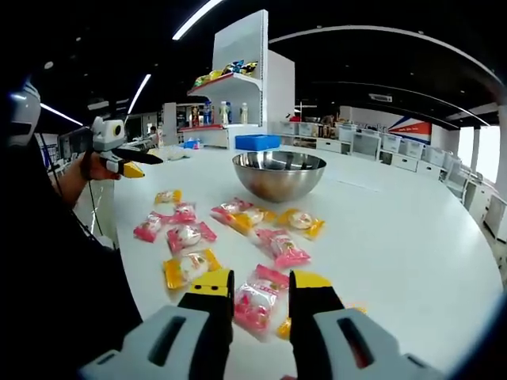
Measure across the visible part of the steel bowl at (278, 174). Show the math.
True size ≈ 15.8 cm
Edges: (238, 176), (321, 176)
Apparent size = 321 − 238 = 83 px
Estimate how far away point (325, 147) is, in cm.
230.3
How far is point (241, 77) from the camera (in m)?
0.96
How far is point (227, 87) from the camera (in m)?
1.15
